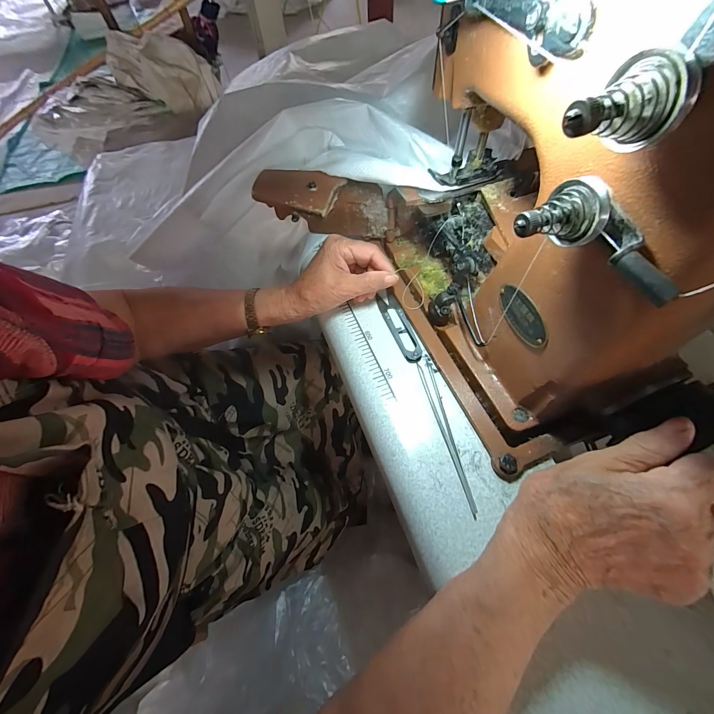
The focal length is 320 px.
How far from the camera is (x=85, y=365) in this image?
0.247 metres

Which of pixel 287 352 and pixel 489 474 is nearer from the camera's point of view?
pixel 489 474

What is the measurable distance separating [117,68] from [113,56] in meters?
0.044

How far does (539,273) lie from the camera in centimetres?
21.5

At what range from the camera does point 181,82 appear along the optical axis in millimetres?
1361

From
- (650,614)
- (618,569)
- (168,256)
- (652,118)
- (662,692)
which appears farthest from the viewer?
(168,256)

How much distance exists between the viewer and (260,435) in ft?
1.873

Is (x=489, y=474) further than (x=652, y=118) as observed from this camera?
Yes

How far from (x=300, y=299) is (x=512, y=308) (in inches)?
8.01

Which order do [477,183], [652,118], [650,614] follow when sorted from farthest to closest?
[477,183] → [650,614] → [652,118]

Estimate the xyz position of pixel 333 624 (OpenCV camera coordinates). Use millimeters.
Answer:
(-42, 473, 566)

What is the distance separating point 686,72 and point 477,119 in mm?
201

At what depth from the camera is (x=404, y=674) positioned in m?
0.199

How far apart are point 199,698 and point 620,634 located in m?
0.675

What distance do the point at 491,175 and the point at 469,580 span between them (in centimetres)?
34.8

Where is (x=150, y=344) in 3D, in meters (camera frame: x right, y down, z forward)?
(-0.228, -0.014, 0.355)

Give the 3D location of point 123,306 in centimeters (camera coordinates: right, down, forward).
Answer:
(-25.6, -5.5, 35.1)

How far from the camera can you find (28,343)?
189 mm

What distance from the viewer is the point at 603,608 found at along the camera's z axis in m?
0.227

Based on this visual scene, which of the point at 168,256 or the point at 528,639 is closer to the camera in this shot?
the point at 528,639

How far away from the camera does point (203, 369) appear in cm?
48.9

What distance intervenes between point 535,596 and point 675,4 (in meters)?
0.281

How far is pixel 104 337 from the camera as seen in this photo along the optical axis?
0.259 meters
